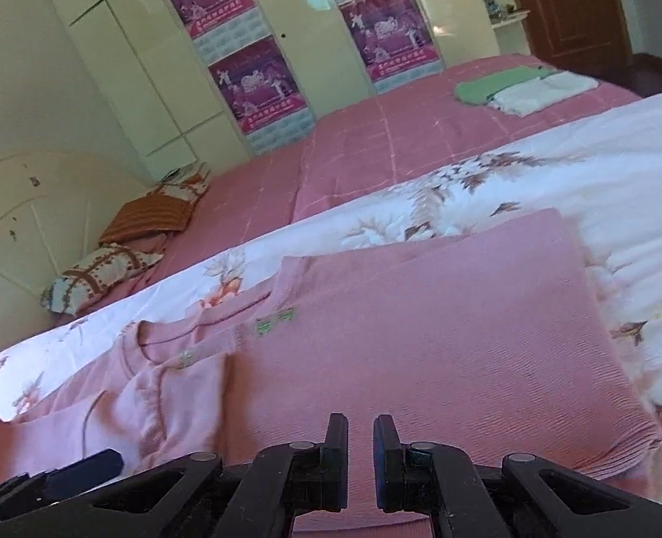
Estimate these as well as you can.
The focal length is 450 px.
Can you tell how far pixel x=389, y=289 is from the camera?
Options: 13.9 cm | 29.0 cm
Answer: 29.0 cm
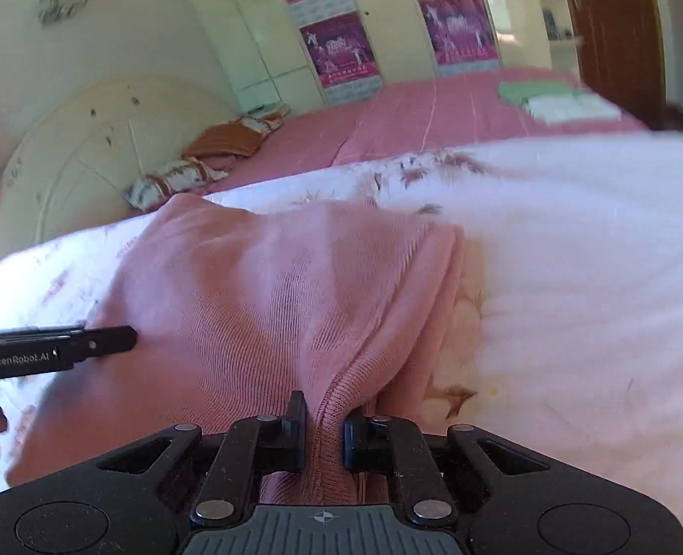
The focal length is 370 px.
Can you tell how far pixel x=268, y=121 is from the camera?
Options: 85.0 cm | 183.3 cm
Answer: 183.3 cm
